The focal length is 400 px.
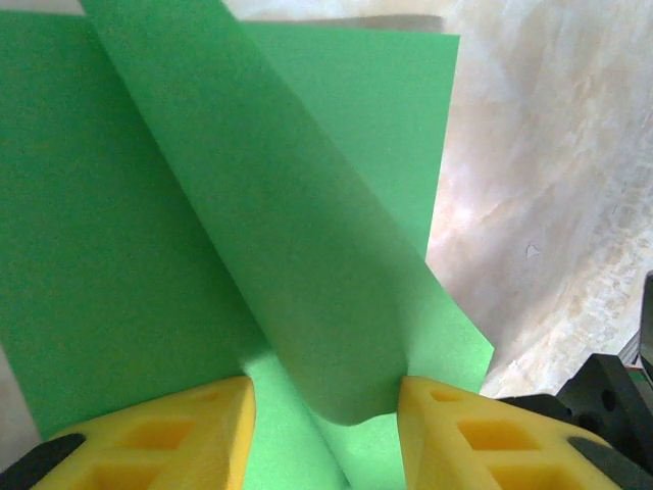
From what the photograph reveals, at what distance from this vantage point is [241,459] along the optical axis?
8.8 cm

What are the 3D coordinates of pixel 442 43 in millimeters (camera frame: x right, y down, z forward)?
(30, -49, 96)

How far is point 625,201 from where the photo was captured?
25.8 cm

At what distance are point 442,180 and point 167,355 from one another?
8.6 centimetres

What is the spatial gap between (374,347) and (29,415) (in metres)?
0.07

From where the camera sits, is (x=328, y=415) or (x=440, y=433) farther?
(x=328, y=415)

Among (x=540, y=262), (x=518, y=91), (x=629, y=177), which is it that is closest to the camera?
(x=518, y=91)

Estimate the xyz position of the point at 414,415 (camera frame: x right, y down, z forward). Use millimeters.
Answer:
(19, 33, 79)

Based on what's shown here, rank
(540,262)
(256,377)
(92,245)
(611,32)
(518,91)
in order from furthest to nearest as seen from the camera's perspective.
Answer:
(540,262) > (611,32) > (518,91) > (256,377) > (92,245)

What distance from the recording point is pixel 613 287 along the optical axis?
0.32 meters

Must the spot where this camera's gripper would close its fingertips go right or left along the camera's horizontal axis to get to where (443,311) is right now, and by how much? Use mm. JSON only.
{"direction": "right", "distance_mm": 29}

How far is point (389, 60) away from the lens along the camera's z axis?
0.287 feet

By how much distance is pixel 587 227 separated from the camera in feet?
0.73

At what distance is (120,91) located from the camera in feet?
0.19

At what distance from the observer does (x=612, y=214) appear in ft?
0.81

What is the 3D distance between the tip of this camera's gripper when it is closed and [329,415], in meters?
0.006

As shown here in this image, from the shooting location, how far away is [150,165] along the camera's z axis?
64 millimetres

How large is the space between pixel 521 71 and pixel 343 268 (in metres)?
0.09

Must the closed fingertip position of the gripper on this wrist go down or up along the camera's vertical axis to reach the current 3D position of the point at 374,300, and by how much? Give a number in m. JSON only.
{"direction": "up", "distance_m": 0.023}

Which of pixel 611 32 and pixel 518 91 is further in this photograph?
pixel 611 32

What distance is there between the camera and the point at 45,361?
0.206 ft

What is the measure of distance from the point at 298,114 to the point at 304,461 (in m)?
0.09

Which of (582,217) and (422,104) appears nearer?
(422,104)

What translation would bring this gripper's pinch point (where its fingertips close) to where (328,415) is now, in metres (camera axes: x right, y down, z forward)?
(0.001, 0.006, 0.002)

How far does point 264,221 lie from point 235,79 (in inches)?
0.92

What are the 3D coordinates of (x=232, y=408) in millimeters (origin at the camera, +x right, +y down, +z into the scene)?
(-17, 31, 77)
